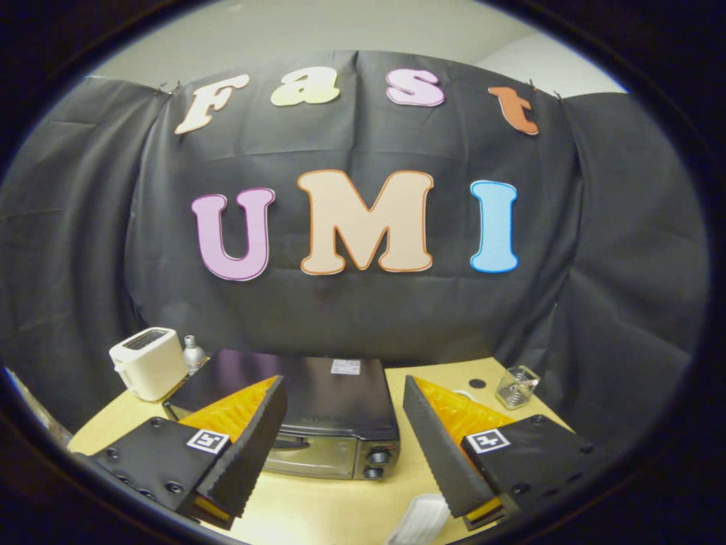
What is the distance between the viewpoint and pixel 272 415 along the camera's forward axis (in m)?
0.099

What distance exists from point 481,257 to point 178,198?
975 mm

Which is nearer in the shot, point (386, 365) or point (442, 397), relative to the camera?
point (442, 397)

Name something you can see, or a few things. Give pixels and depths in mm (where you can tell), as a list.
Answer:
- small silver bottle (192, 352): 443 mm
- bench (332, 508)
- toaster oven (310, 412): 263 mm

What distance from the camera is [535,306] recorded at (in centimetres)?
70.7

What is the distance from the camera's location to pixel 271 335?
2.262 feet

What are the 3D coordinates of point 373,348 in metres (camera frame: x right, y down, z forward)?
(0.034, 0.256, 0.699)

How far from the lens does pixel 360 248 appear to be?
25.38 inches

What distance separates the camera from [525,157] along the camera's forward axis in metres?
0.612

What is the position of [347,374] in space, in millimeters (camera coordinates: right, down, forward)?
(-24, 189, 371)

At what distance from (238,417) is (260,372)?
1.046ft

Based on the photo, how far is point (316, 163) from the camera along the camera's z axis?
607 mm

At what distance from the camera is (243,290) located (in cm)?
66.6

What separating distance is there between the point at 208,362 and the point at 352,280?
0.427 m

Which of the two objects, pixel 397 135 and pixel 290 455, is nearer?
pixel 290 455

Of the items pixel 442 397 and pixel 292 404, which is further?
pixel 292 404

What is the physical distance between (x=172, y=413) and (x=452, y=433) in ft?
1.198

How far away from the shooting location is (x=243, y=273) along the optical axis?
659 millimetres
